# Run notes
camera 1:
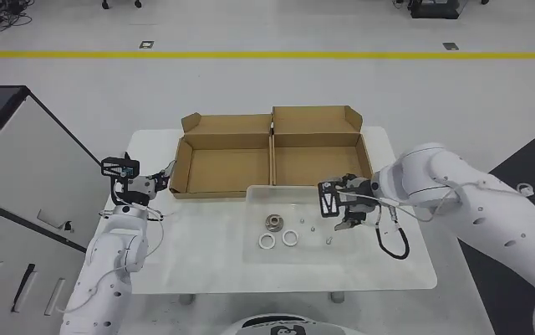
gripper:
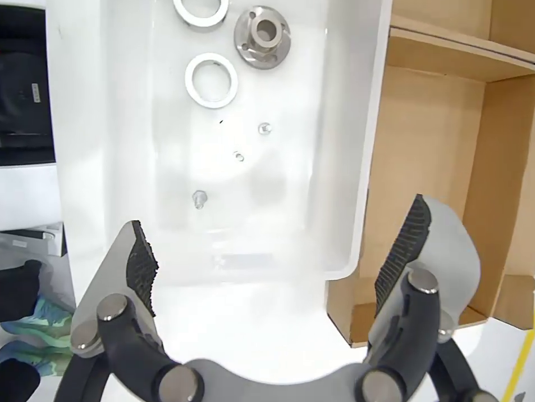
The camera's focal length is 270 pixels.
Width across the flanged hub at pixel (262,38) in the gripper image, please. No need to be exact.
roughly 54mm

